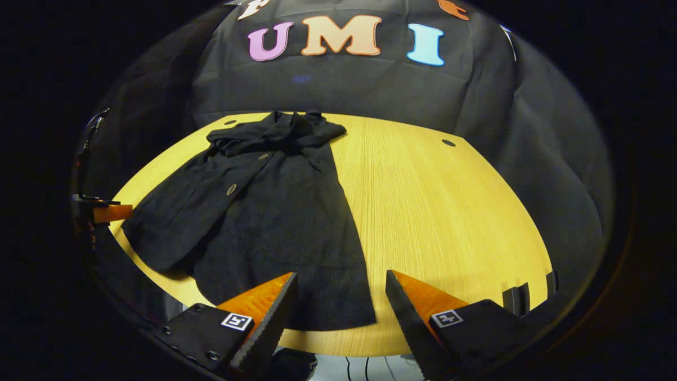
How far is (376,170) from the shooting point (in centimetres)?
34.3

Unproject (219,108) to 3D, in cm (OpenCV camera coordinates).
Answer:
(-69.2, -57.7, 82.5)

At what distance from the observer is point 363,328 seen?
0.120m

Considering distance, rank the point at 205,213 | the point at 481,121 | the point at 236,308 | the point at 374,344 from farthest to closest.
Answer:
the point at 481,121
the point at 205,213
the point at 374,344
the point at 236,308

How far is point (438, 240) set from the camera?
0.698 feet

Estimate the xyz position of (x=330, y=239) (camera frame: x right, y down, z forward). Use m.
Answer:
(-0.009, 0.062, 0.202)

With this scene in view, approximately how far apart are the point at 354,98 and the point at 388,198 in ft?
2.203

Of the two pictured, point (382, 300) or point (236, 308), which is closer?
point (236, 308)

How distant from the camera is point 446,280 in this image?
6.41 inches

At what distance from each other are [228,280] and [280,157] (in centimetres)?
24.5

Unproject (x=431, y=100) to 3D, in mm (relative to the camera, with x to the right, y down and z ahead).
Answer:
(396, -457, 645)

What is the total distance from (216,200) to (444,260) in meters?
0.319

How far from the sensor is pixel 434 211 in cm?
26.0

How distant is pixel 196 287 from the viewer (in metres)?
0.129

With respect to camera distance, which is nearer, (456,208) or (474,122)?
(456,208)

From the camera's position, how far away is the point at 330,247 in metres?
0.193

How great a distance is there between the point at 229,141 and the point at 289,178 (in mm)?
202

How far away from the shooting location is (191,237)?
0.167m

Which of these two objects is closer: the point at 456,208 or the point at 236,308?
the point at 236,308

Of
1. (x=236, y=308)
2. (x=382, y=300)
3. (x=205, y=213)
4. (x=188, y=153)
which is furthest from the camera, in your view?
(x=188, y=153)

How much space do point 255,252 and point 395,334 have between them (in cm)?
17.4

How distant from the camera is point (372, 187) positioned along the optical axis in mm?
299

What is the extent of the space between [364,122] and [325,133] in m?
0.236
